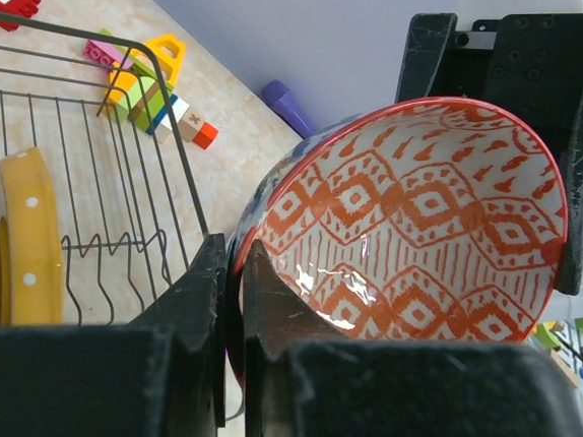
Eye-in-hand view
what sideways move puts the gripper in line with the yellow dotted plate @ column 21, row 219 in cm?
Left by 12 centimetres
Camera distance of the yellow dotted plate @ column 21, row 219 in cm?
26 centimetres
